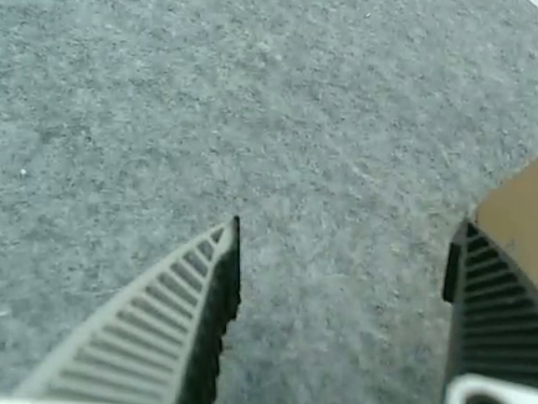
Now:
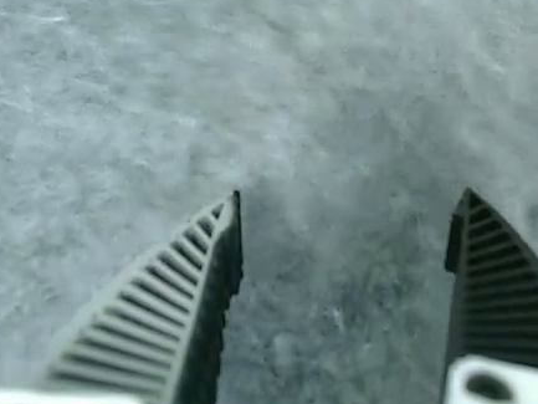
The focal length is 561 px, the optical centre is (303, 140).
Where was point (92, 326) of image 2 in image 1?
on the gripper
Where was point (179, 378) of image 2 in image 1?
on the gripper
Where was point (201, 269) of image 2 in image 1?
on the gripper
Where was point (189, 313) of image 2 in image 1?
on the gripper
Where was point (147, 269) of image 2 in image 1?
on the gripper
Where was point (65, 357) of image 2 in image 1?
on the gripper
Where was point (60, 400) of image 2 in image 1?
on the gripper
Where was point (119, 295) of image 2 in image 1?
on the gripper
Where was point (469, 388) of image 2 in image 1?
on the gripper
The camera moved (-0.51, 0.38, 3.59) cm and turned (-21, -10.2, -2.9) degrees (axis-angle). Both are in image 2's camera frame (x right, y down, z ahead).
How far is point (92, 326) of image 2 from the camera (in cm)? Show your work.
Match in image 1: it moves with the camera, so can't triangulate
Depth ≈ 9.0 cm
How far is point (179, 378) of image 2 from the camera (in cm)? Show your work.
Match in image 1: it moves with the camera, so can't triangulate
Depth ≈ 8.2 cm
